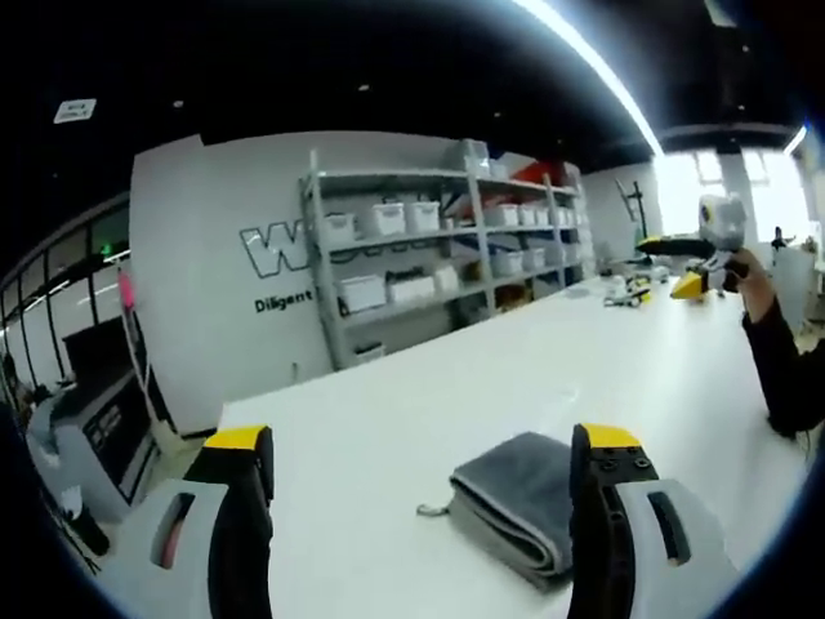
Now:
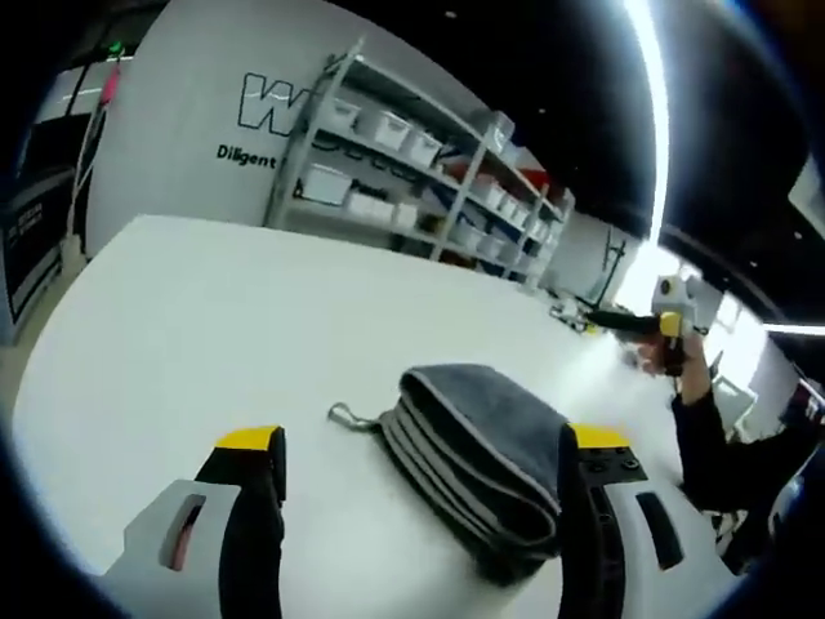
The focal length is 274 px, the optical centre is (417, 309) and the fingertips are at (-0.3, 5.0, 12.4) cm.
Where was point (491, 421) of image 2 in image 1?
[516, 487]
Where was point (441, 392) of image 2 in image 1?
[475, 483]
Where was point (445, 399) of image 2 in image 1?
[477, 487]
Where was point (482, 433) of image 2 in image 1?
[503, 504]
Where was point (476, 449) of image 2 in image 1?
[501, 516]
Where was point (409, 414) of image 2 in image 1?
[462, 500]
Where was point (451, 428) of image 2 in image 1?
[487, 504]
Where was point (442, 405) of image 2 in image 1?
[475, 493]
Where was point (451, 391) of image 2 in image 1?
[483, 478]
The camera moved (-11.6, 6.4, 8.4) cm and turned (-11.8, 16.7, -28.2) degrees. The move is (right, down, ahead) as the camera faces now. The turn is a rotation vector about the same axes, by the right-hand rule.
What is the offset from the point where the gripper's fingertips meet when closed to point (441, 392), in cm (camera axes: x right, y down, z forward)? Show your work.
Match in image 1: (475, 483)
Lens distortion: large, but it has little effect on this depth
Corrected for the turn = (475, 483) rotated by (11.8, -16.7, 28.2) degrees = (326, 404)
Disparity in x = 326 - 441 = -115 px
Pixels from centre = 326 - 417 = -91 px
Depth = (focal length * move right - pixels from centre * move ahead) / disparity = (274 * (-11.6) - (-91) * 8.4) / (-115) = (-3178.4 - (-764.4)) / (-115) = -2414 / (-115) = 21.0 cm
Right of the camera ~ 1.9 cm
Down from the camera ~ 6.6 cm
Offset = (right, down, depth) - fingertips = (1.9, 6.6, 21.0) - (-0.3, 5.0, 12.4) = (2.2, 1.6, 8.6) cm
If I closed now, would that point be between the fingertips? no
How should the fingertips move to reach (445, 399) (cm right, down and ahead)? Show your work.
Match in image 1: (477, 487)
Lens distortion: large, but it has little effect on this depth
Corrected for the turn = (477, 487) rotated by (11.8, -16.7, 28.2) degrees = (327, 408)
Disparity in x = 327 - 445 = -118 px
Pixels from centre = 327 - 417 = -90 px
Depth = (focal length * move right - pixels from centre * move ahead) / disparity = (274 * (-11.6) - (-90) * 8.4) / (-118) = (-3178.4 - (-756)) / (-118) = -2422.4 / (-118) = 20.5 cm
Right of the camera ~ 2.2 cm
Down from the camera ~ 7.0 cm
Offset = (right, down, depth) - fingertips = (2.2, 7.0, 20.5) - (-0.3, 5.0, 12.4) = (2.5, 2.0, 8.1) cm
If I closed now, would that point be between the fingertips? no
